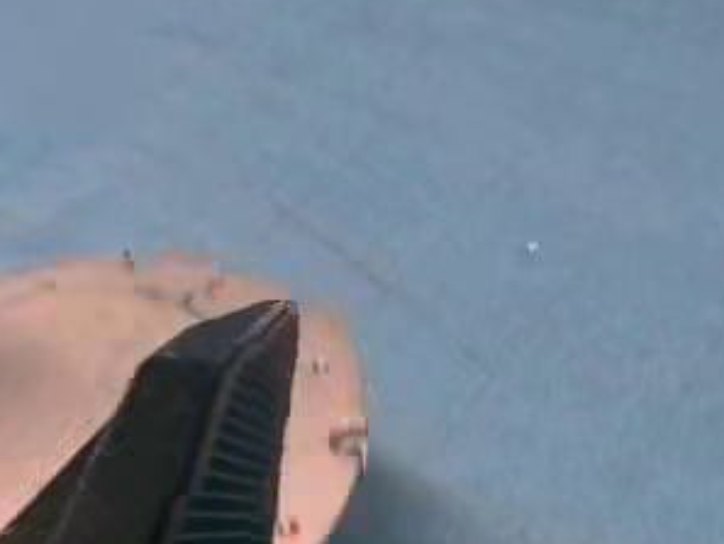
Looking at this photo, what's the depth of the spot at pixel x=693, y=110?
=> I'd estimate 26.6 cm.
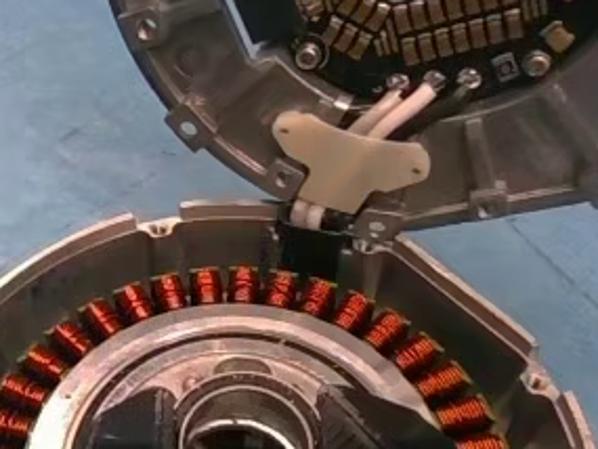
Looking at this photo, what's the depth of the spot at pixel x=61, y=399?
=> I'd estimate 12.0 cm.
